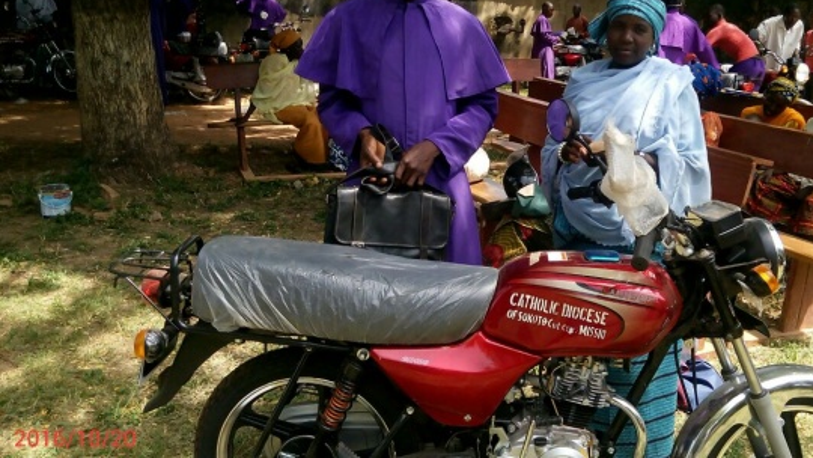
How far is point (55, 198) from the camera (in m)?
5.395
